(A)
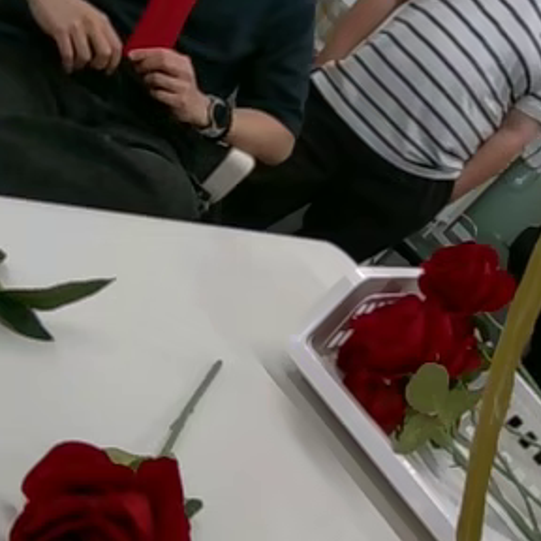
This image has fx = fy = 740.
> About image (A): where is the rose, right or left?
right
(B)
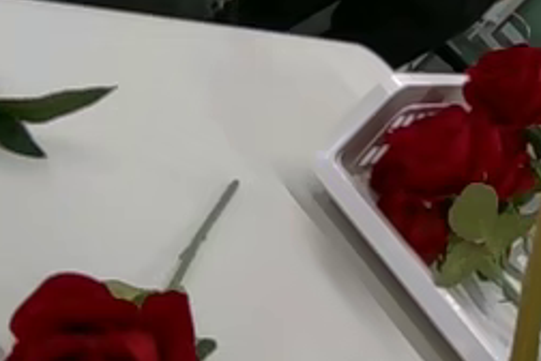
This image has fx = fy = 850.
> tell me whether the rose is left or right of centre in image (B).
right
